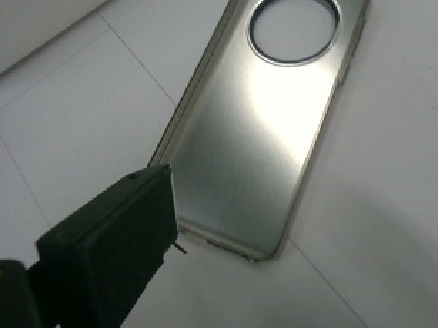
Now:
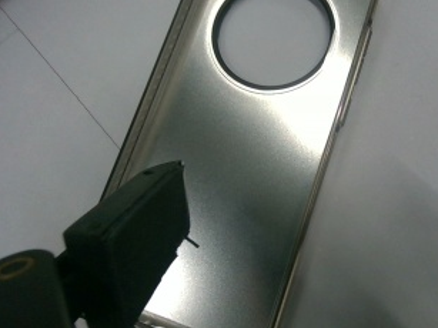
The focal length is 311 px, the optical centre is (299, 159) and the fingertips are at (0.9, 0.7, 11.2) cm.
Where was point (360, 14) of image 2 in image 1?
[357, 9]
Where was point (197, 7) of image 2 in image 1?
[239, 9]
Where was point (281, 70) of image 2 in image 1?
[298, 50]
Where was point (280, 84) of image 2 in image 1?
[296, 59]
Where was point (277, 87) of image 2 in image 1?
[293, 61]
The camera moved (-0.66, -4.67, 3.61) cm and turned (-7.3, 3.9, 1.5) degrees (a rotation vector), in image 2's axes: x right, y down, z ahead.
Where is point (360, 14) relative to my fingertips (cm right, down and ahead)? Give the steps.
In image 1: (357, 9)
Lens distortion: small
Without the rotation = (357, 9) rotated by (7.3, -3.9, -1.5) degrees = (334, -43)
Disparity in y = -43 - 14 = -57 px
Pixels from centre = -43 - 159 = -202 px
Depth = (focal length * move down - pixels from centre * move ahead) / disparity = (311 * (-4.67) - (-202) * 3.61) / (-57) = (-1452.37 - (-729.22)) / (-57) = -723.15 / (-57) = 12.7 cm
Right of the camera = (x - centre x) * depth / focal length = (360 - 299) * 12.7 / 311 = 2.5 cm
Down from the camera = (y - centre y) * depth / focal length = (14 - 159) * 12.7 / 311 = -5.9 cm
From the fingertips = (right, down, depth) - fingertips = (2.5, -5.9, 12.7) - (0.9, 0.7, 11.2) = (1.6, -6.6, 1.5) cm
Between the fingers? no
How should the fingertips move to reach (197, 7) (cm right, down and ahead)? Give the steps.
In image 1: (239, 9)
Lens distortion: small
Without the rotation = (239, 9) rotated by (7.3, -3.9, -1.5) degrees = (206, -44)
Disparity in y = -44 - 7 = -51 px
Pixels from centre = -44 - 159 = -203 px
Depth = (focal length * move down - pixels from centre * move ahead) / disparity = (311 * (-4.67) - (-203) * 3.61) / (-51) = (-1452.37 - (-732.83)) / (-51) = -719.54 / (-51) = 14.1 cm
Right of the camera = (x - centre x) * depth / focal length = (197 - 299) * 14.1 / 311 = -4.6 cm
Down from the camera = (y - centre y) * depth / focal length = (7 - 159) * 14.1 / 311 = -6.9 cm
From the fingertips = (right, down, depth) - fingertips = (-4.6, -6.9, 14.1) - (0.9, 0.7, 11.2) = (-5.5, -7.6, 2.9) cm
Between the fingers? no
